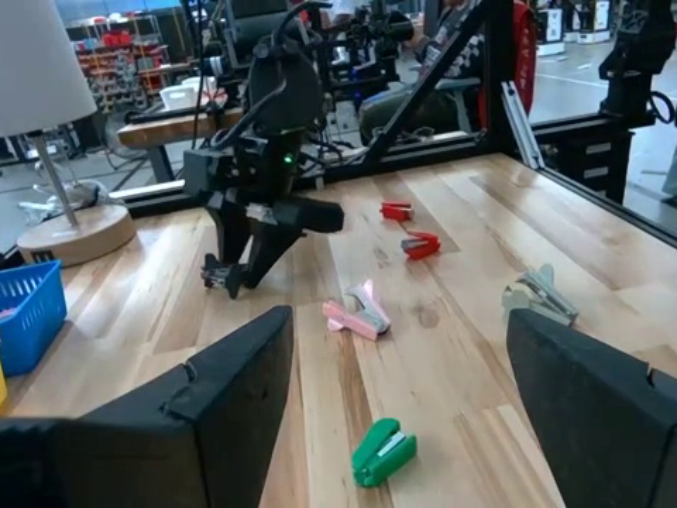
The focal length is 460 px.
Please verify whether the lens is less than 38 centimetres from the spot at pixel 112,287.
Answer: no
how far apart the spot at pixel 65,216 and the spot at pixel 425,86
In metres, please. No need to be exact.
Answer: about 0.55 metres
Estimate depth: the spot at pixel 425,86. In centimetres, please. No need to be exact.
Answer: about 70 centimetres
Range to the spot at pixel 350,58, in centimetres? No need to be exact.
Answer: about 197 centimetres
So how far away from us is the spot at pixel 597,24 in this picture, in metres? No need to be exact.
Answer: about 4.04 metres
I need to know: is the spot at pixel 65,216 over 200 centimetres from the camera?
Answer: no
